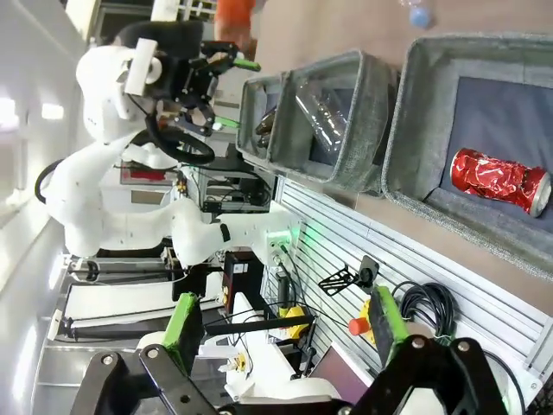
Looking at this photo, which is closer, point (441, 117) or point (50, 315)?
point (441, 117)

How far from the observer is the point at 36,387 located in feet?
6.835

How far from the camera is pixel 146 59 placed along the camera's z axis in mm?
356

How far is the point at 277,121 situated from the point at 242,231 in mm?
433

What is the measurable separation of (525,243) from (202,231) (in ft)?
2.730

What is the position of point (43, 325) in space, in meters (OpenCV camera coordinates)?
(-2.735, 1.311, 2.773)

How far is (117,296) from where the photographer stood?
11.519ft

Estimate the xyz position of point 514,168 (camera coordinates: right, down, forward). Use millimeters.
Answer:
(254, -48, 266)

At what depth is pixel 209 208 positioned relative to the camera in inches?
94.10

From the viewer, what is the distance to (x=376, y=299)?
131 mm

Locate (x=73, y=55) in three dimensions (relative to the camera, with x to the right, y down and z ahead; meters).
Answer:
(-3.216, -2.490, 3.765)

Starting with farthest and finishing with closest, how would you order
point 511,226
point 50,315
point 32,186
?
point 50,315 > point 32,186 > point 511,226

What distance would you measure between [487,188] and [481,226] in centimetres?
5.9

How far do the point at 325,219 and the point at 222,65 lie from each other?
0.568 m

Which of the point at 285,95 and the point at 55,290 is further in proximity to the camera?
the point at 55,290

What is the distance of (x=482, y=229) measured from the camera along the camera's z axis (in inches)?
12.72

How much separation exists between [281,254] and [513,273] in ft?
2.574

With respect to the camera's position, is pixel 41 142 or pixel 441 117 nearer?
pixel 441 117

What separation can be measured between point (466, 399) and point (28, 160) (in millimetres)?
3828

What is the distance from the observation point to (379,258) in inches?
27.38

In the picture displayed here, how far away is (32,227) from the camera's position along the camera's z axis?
110.96 inches

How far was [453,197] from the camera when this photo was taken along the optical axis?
0.375 m

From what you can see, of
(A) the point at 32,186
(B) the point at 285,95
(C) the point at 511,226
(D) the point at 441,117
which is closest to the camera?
(C) the point at 511,226
